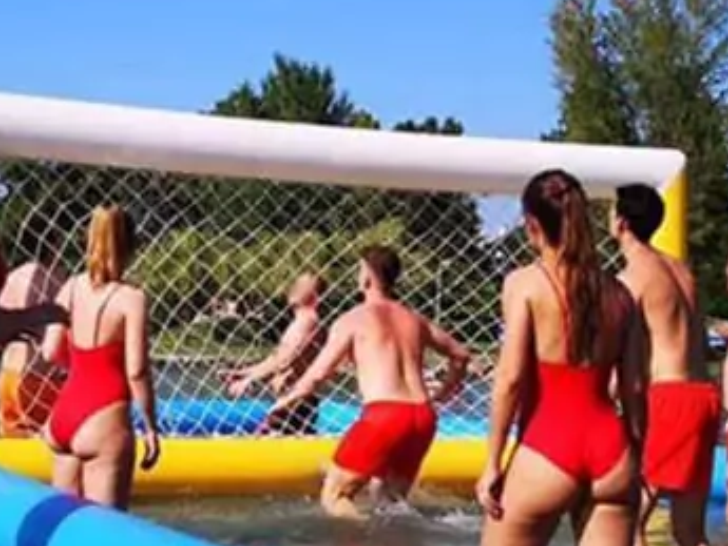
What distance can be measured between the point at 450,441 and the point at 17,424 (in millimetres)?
2658

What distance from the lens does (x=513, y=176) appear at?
1170 cm

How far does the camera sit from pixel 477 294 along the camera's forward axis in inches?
535

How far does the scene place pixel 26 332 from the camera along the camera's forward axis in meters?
5.25

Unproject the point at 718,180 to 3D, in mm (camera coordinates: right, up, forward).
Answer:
(8587, 2248, 45405)

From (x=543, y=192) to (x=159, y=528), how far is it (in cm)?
165

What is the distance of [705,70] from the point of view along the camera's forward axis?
4717cm

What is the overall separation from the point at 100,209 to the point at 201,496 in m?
3.54

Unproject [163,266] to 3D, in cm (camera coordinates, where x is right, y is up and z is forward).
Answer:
(-146, 5, 1372)

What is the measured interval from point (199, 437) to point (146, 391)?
4281mm

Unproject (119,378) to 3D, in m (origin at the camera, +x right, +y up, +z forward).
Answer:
(-0.94, -0.40, 7.21)

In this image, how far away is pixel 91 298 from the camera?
7.34 meters

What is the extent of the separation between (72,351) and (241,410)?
627cm

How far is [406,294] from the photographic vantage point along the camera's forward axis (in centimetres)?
1414

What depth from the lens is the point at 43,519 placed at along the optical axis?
6620mm

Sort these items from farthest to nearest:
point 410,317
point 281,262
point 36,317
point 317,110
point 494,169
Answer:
point 317,110
point 281,262
point 494,169
point 410,317
point 36,317

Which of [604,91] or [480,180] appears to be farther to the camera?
[604,91]

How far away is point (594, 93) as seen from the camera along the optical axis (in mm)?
47094

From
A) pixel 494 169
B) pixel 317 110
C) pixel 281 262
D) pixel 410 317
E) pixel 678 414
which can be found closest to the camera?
pixel 678 414

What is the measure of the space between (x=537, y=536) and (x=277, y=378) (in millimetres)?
6475

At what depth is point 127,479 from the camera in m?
7.30

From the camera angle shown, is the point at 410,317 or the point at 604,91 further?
the point at 604,91

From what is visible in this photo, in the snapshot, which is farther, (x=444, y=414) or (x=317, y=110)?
(x=317, y=110)
